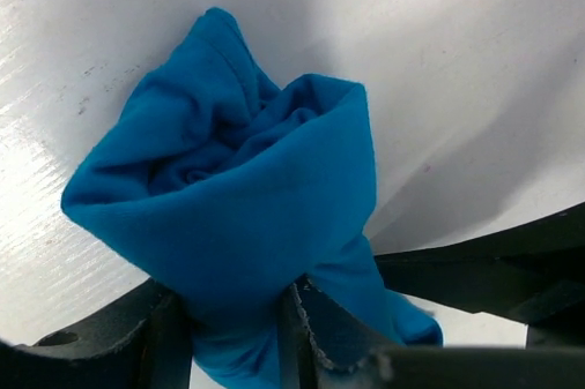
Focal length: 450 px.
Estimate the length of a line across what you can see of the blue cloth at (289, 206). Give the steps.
Real size ≈ 6.8 cm
Opposite edges: (184, 299), (370, 136)
Size in pixels = √((370 - 184)² + (299 - 136)²) = 247 px
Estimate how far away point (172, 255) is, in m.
0.105
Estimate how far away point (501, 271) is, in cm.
16.3
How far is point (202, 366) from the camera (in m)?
0.135
